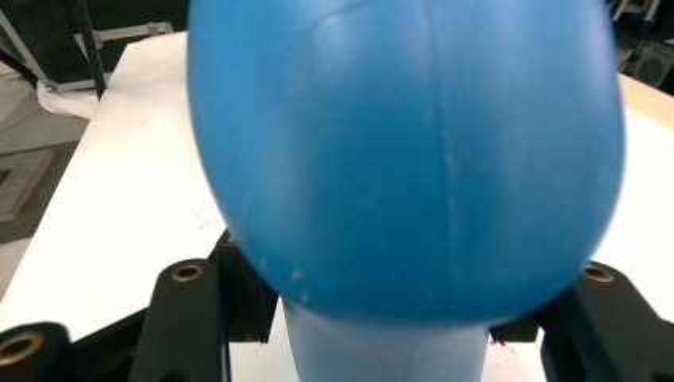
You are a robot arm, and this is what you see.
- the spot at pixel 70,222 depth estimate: 0.26 meters
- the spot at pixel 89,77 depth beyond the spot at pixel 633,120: 1.44 meters
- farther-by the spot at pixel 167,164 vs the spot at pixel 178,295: 0.24 meters
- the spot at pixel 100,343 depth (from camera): 0.06 meters
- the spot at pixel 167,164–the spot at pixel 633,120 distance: 0.40 meters
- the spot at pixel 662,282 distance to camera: 0.19 meters
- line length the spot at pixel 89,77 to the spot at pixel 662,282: 2.19 meters
